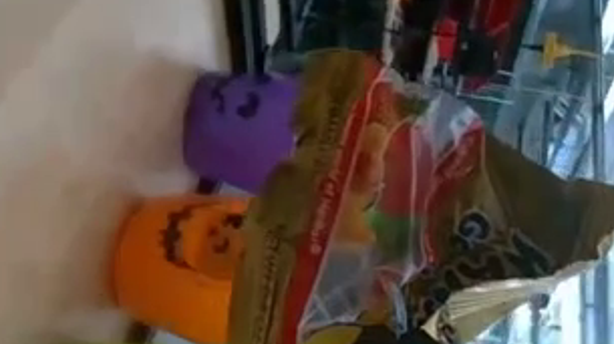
I'm checking: the spot at pixel (311,113) further than 20 cm from the camera?
a. No b. Yes
a

I'm checking: the spot at pixel (588,93) further than 1000 cm from the camera?
a. No b. Yes
a

I'm checking: the spot at pixel (335,35) further than 700 cm from the camera?
a. No b. Yes
a

I'm checking: the spot at pixel (363,286) further than 5 cm from the camera?
a. No b. Yes
b

